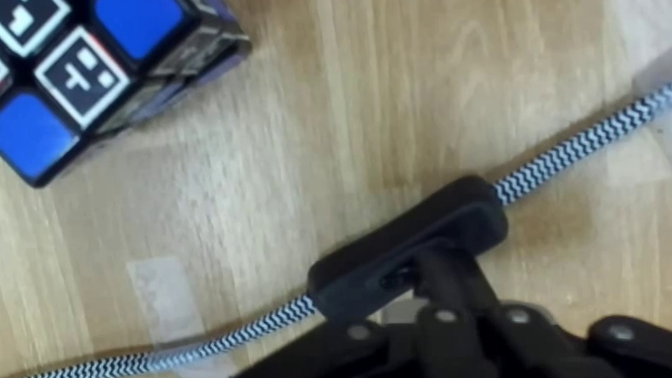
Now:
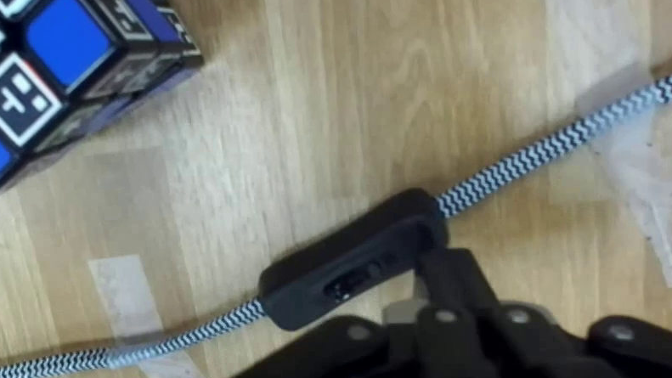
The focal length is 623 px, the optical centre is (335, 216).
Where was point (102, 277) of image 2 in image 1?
[140, 279]
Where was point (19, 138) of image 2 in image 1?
[83, 118]
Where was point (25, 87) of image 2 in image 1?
[90, 63]
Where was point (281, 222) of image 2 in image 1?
[331, 214]
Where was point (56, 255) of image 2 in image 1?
[92, 257]
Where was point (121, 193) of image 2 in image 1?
[162, 189]
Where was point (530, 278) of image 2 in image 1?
[588, 263]
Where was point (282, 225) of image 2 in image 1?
[332, 217]
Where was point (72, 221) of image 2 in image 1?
[110, 220]
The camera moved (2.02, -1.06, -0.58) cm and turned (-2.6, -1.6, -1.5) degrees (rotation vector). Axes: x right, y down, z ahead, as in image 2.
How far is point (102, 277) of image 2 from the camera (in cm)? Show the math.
Match in image 1: (140, 279)
Lens distortion: small
With the camera's turn undone = (140, 279) rotated by (2.6, 1.6, 1.5) degrees = (158, 245)
Disparity in x = 158 − 102 = 56 px
Pixels from centre = 158 − 335 = -177 px
Depth = (focal length × move right − pixels from centre × move ahead) / disparity = (623 × 2.02 − (-177) × (-0.58)) / 56 = (1258.46 − 102.66) / 56 = 1155.8 / 56 = 20.6 cm
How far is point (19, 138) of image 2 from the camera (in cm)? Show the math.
Match in image 1: (83, 118)
Lens distortion: small
With the camera's turn undone = (83, 118) rotated by (2.6, 1.6, 1.5) degrees = (104, 84)
Disparity in x = 104 − 19 = 85 px
Pixels from centre = 104 − 335 = -231 px
Depth = (focal length × move right − pixels from centre × move ahead) / disparity = (623 × 2.02 − (-231) × (-0.58)) / 85 = (1258.46 − 133.98) / 85 = 1124.48 / 85 = 13.2 cm
